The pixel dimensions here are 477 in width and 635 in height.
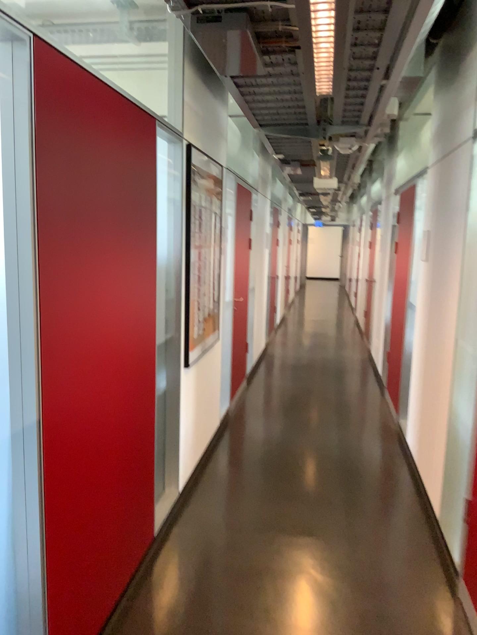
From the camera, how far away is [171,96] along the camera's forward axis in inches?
109

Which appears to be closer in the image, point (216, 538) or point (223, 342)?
point (216, 538)

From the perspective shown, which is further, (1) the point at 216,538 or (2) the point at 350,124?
(2) the point at 350,124

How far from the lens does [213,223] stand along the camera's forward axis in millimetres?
3818

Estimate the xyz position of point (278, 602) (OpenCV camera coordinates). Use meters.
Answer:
(0.18, 1.31, 2.36)

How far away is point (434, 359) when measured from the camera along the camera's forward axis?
3.04 metres

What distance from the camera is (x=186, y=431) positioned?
3.39 metres

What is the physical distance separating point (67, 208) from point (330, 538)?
7.35ft

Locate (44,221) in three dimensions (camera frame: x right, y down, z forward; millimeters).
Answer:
(-561, -261, 1538)

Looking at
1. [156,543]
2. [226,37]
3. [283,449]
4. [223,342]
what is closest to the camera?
[226,37]

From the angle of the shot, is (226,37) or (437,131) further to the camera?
(437,131)

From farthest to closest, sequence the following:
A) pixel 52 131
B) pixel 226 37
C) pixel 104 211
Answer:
1. pixel 104 211
2. pixel 226 37
3. pixel 52 131

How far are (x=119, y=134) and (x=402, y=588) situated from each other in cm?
239

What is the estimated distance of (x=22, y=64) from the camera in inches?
58.3

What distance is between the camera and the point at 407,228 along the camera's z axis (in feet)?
14.2

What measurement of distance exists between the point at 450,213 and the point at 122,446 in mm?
2111

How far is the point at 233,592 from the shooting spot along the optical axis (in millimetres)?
2416

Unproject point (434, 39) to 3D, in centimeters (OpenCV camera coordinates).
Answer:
(107, -147, 286)

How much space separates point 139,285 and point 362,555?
1.79 meters

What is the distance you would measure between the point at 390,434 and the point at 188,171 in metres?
2.71

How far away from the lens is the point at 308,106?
2.78 meters

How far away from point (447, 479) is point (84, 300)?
6.53ft

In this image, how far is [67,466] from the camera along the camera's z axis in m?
1.76
